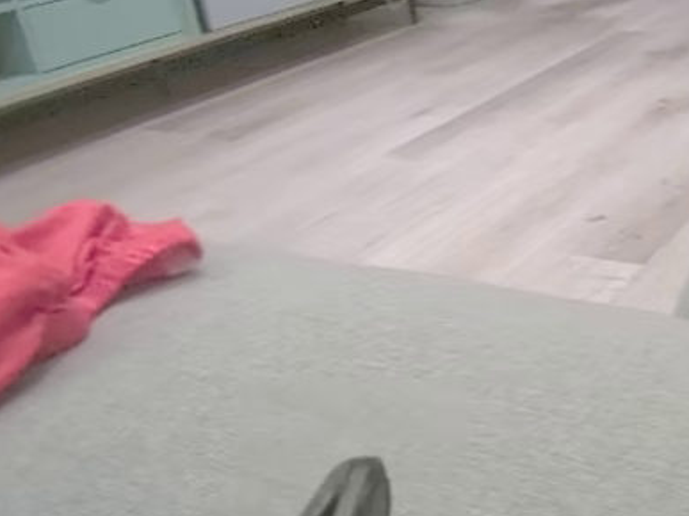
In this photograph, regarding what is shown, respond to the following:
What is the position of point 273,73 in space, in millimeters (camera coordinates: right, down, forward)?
(-185, -516, 2751)

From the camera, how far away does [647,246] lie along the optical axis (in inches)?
52.23

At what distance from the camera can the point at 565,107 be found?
6.778 ft

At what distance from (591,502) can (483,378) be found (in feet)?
0.335

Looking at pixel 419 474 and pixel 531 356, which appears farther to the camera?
pixel 531 356

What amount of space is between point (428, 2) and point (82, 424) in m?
3.248

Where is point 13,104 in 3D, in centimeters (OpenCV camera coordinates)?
(-69.0, -31.5, 216.9)

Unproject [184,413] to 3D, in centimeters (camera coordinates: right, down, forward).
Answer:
(-6.6, 6.6, 38.5)

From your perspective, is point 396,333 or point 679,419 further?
point 396,333

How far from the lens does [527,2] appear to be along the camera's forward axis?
328.2cm

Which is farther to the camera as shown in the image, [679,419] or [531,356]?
[531,356]

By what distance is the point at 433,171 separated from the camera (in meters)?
1.789

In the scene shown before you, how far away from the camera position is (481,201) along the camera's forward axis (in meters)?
1.608

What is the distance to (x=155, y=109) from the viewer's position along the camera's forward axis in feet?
8.424

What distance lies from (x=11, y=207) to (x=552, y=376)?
1801mm

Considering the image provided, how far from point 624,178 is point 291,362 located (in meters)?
1.329

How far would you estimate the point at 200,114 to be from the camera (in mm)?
2439

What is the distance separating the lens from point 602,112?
1977 millimetres

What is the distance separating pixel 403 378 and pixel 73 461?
0.438 ft

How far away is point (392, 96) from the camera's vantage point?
7.745 feet

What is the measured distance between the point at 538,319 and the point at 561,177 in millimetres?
1286
